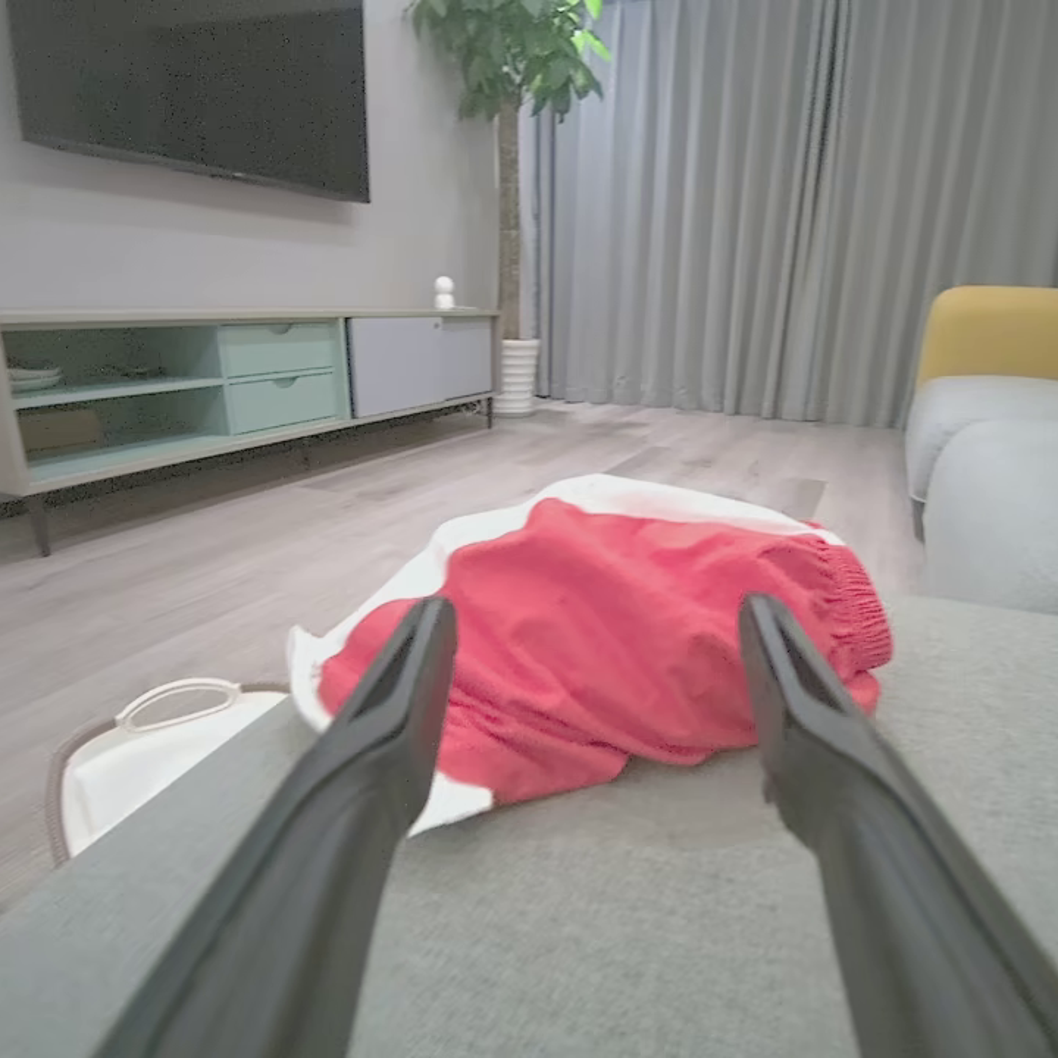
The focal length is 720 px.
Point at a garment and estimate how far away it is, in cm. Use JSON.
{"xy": [597, 578], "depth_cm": 29.9}
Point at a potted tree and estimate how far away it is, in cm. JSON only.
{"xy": [517, 41], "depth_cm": 284.5}
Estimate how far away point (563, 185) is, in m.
3.84
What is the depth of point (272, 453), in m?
2.52
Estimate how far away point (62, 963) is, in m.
0.24
